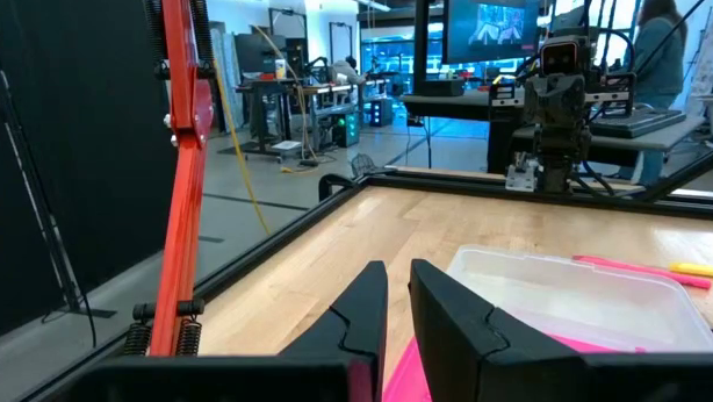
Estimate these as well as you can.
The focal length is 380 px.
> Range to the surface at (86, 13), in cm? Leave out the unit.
180.7
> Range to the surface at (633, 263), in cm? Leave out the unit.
47.5
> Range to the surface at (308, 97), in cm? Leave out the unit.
434.6
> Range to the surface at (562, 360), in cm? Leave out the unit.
3.8
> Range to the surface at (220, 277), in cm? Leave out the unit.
44.5
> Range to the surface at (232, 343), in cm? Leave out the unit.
35.7
